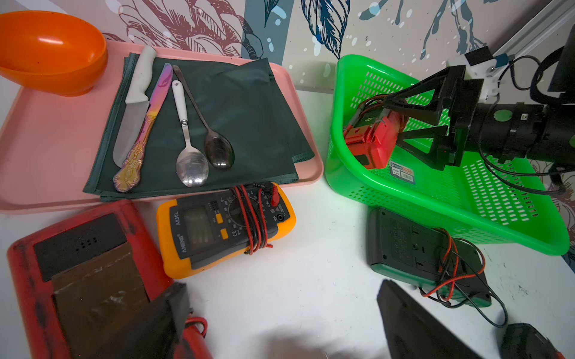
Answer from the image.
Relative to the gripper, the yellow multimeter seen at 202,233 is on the left.
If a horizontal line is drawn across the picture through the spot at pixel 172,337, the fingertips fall above it.
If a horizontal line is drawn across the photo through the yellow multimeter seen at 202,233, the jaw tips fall below it.
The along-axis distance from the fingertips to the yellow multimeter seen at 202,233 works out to 8.7cm.
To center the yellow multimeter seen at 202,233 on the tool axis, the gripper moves 7.9cm left and 4.7cm down.
